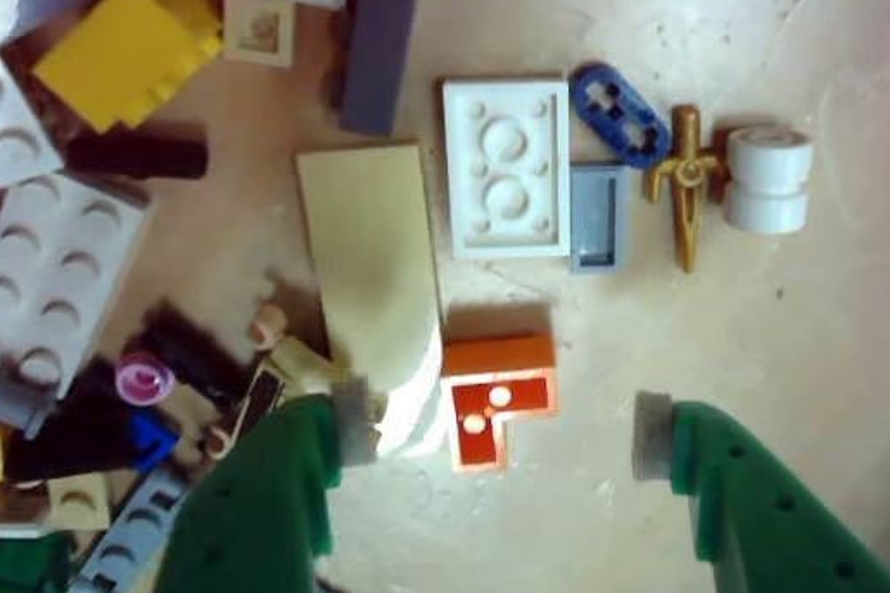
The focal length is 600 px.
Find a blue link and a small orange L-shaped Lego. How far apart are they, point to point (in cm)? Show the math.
Blue link: pixel (623, 116), depth ≈ 15.2 cm
Small orange L-shaped Lego: pixel (493, 395), depth ≈ 16.5 cm
Offset in the image plane ≈ 8.1 cm
Depth offset = 16.5 − 15.2 = 1.3 cm
Straight-line distance = √(offset in the image plane² + depth offset²) = √(8.1² + 1.3²) = 8.2 cm
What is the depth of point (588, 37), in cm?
14.8
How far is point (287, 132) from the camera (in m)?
0.15
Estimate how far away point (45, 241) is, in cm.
14.0
